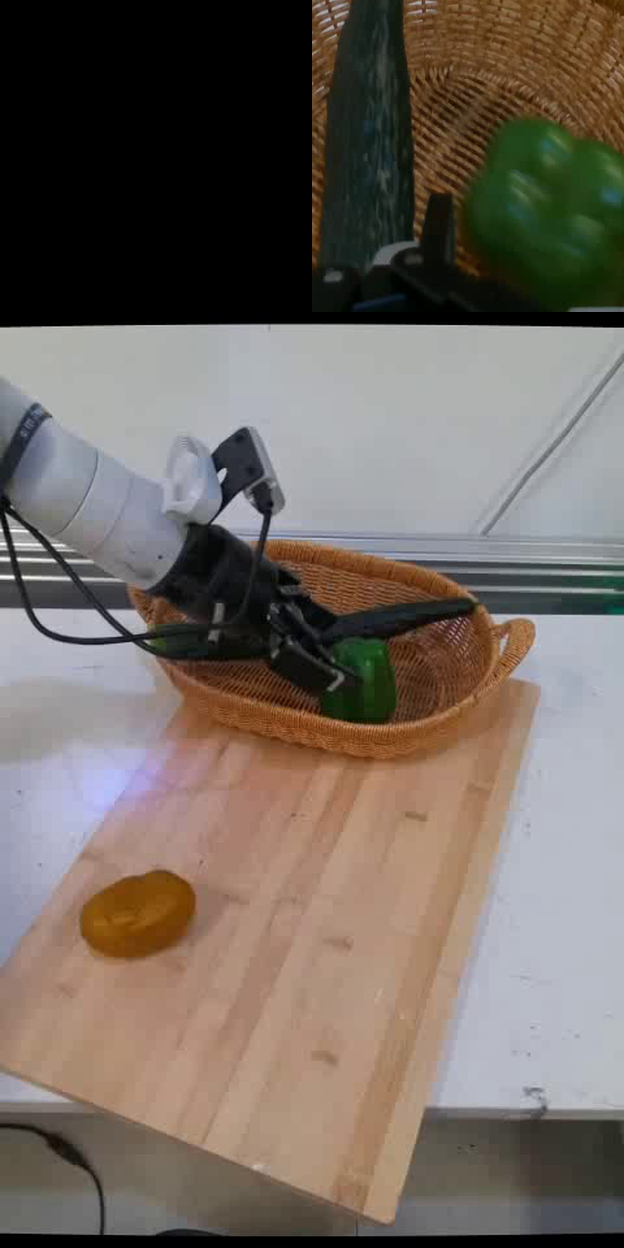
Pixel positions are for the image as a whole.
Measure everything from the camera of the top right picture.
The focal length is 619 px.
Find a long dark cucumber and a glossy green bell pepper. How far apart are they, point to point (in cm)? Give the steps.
Long dark cucumber: at (367, 135), depth ≈ 23.5 cm
Glossy green bell pepper: at (566, 211), depth ≈ 23.0 cm
Offset across the image ≈ 8.0 cm
Depth offset = 23.5 − 23.0 = 0.5 cm
Straight-line distance = √(offset across the image² + depth offset²) = √(8.0² + 0.5²) = 8.0 cm
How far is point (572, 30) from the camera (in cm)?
31.8
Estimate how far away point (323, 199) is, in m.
0.23
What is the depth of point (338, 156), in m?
0.23
